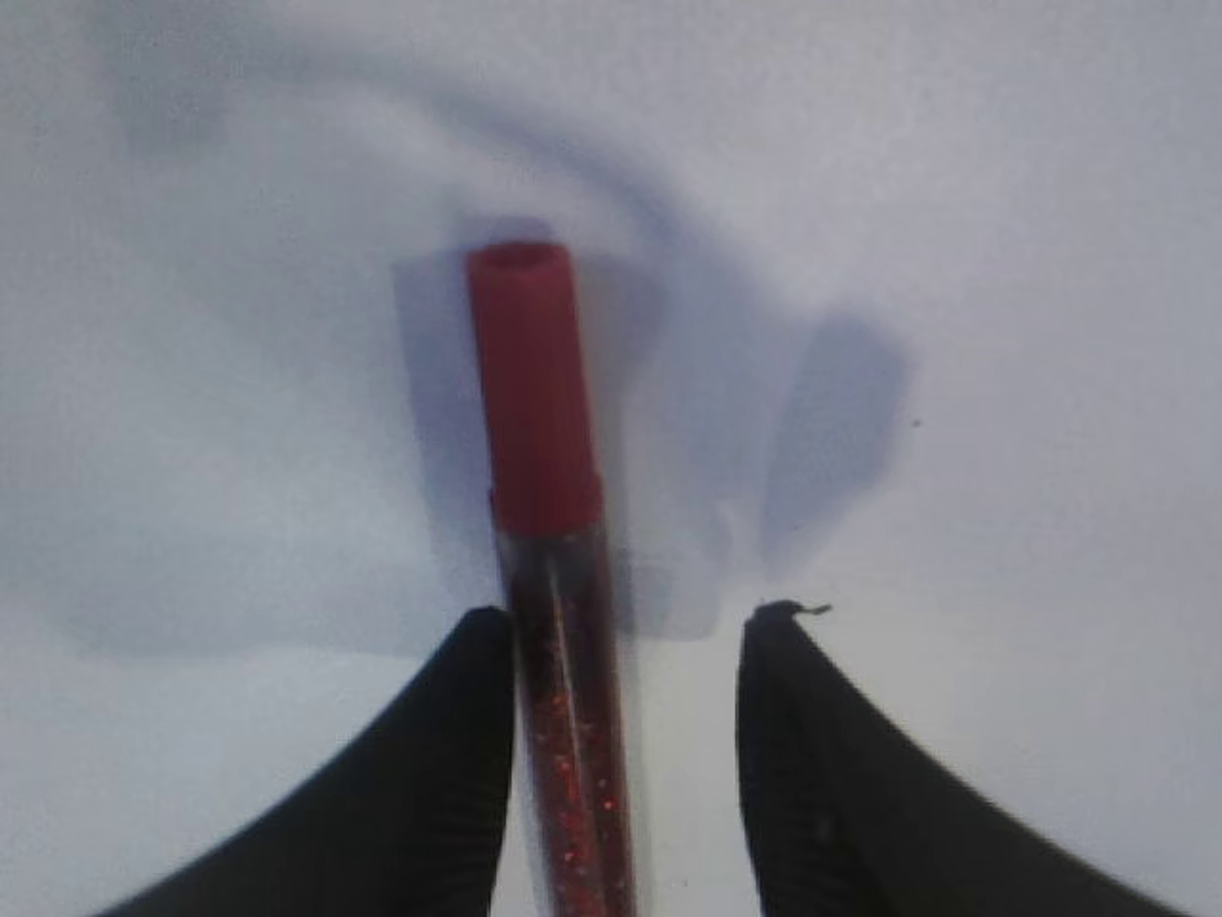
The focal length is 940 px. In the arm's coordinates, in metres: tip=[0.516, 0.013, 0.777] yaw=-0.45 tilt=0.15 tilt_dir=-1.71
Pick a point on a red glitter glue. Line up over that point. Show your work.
Red glitter glue: at (545, 572)
Where the gripper would land: (627, 653)
Error right in the picture ≈ -0.010 m
Error up in the picture ≈ 0.016 m
Picture right, in the arm's axes = (cos(yaw), sin(yaw)) = (cos(-0.45), sin(-0.45)) = (0.900, -0.435)
Picture up, in the arm's axes = (-sin(yaw), cos(yaw)) = (0.435, 0.900)
Move = error right × picture right + error up × picture up = -0.010 × (0.900, -0.435) + 0.016 × (0.435, 0.900) = (-0.002, 0.019) m
Goal = tip + move = (0.516, 0.013) + (-0.002, 0.019) = (0.514, 0.032) m
Distance to move = √((-0.002)² + 0.019²) = 0.019 m
Lined up to begin with (within 0.02 m)? 0.019 < 0.02, so yes
